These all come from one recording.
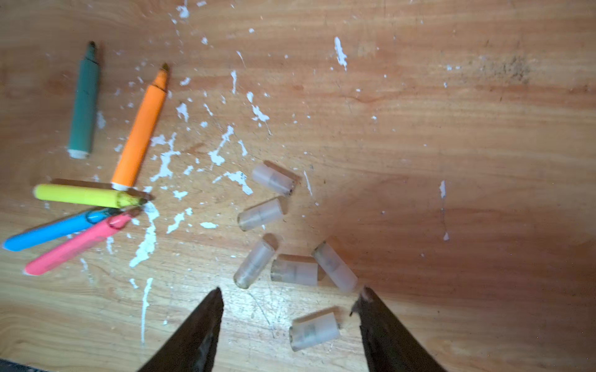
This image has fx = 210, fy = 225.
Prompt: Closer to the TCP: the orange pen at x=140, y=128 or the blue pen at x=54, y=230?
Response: The orange pen is nearest.

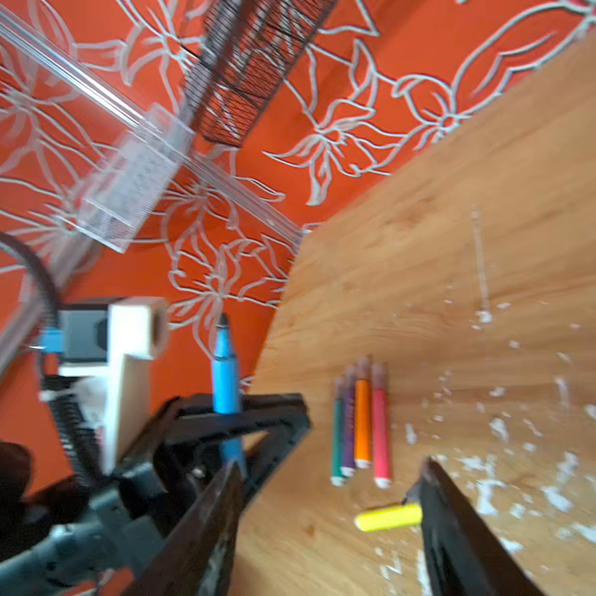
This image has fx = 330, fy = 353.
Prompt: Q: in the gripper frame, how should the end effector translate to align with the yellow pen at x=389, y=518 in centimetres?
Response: Move 5.9 centimeters to the right and 23.8 centimeters down.

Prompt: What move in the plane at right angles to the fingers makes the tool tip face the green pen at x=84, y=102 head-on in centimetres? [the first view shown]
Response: Correction is 21.2 centimeters to the left and 5.7 centimeters up.

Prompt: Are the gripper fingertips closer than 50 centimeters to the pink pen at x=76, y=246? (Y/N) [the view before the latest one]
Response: Y

